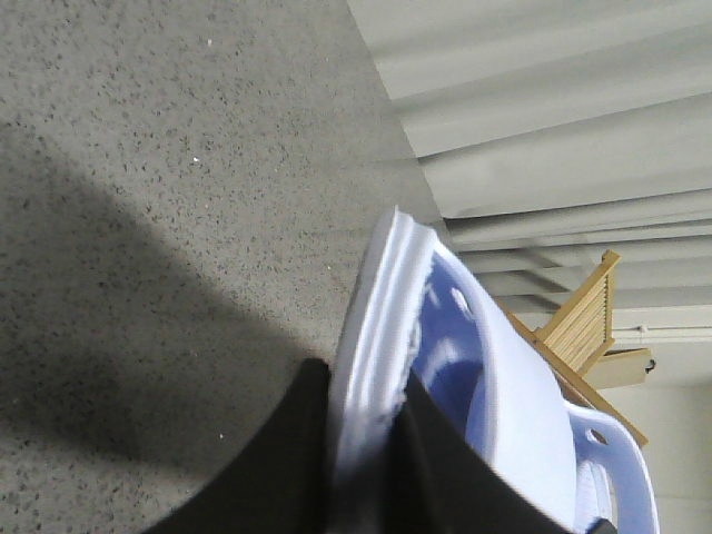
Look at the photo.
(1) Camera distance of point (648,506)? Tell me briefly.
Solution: Its depth is about 25.4 cm.
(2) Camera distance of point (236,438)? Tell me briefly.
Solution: Around 33.4 cm.
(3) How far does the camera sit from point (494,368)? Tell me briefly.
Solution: 14.2 cm from the camera.
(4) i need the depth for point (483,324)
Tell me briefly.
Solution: 14.6 cm, roughly.
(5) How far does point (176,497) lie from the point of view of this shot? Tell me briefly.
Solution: The depth is 28.4 cm.
